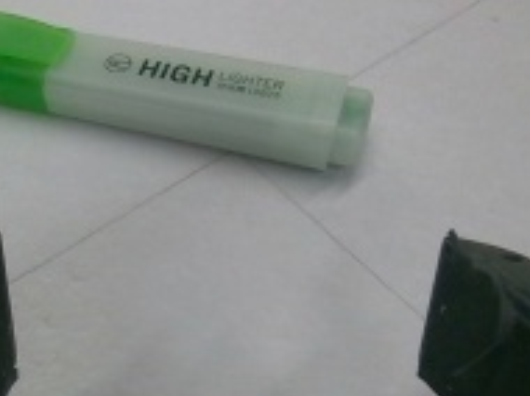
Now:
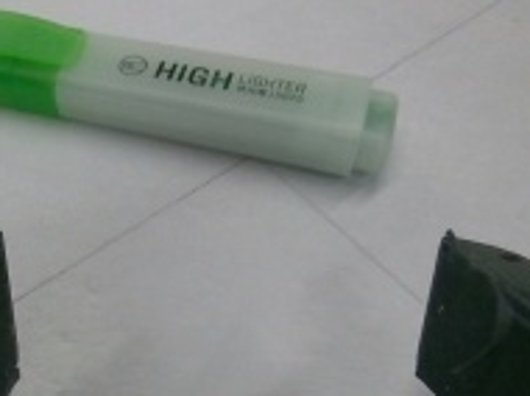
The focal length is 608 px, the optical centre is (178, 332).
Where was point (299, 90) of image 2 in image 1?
[277, 87]
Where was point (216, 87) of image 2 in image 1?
[197, 84]
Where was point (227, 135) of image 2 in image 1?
[207, 130]
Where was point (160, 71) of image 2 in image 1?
[144, 68]
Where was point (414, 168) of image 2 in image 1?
[389, 163]
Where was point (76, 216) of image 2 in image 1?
[63, 207]
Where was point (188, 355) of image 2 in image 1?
[165, 340]
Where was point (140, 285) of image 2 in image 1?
[122, 274]
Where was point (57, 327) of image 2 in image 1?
[41, 313]
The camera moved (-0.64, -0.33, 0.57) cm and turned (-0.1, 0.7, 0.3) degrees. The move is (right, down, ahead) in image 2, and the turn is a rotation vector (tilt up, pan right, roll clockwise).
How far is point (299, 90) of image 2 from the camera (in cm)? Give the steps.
Match in image 1: (277, 87)
Lens distortion: small
With the camera's turn undone = (277, 87) rotated by (0.1, -0.7, -0.3) degrees = (268, 86)
Parallax in x = 268 − 299 = -31 px
Pixels from centre = 268 − 178 = 90 px
Depth = (focal length × move right − pixels from centre × move ahead) ÷ parallax = (608 × (-0.64) − 90 × 0.57) ÷ (-31) = (-389.12 − 51.3) ÷ (-31) = -440.42 ÷ (-31) = 14.2 cm
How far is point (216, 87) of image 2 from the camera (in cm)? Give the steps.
Match in image 1: (197, 84)
Lens distortion: small
With the camera's turn undone = (197, 84) rotated by (0.1, -0.7, -0.3) degrees = (188, 83)
Parallax in x = 188 − 216 = -28 px
Pixels from centre = 188 − 178 = 10 px
Depth = (focal length × move right − pixels from centre × move ahead) ÷ parallax = (608 × (-0.64) − 10 × 0.57) ÷ (-28) = (-389.12 − 5.7) ÷ (-28) = -394.82 ÷ (-28) = 14.1 cm
